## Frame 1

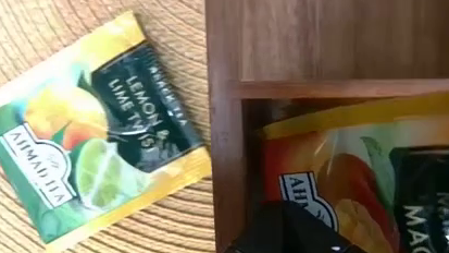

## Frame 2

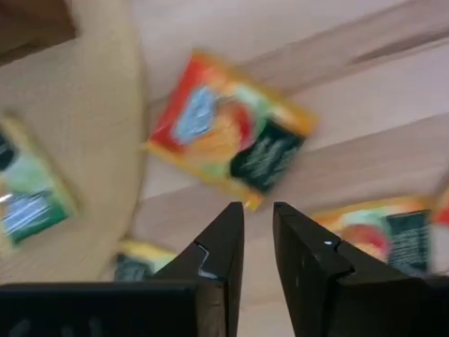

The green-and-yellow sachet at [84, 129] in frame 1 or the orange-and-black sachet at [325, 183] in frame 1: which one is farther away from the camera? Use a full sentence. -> When the green-and-yellow sachet at [84, 129] in frame 1 and the orange-and-black sachet at [325, 183] in frame 1 are compared by camera distance, the farther is the green-and-yellow sachet.
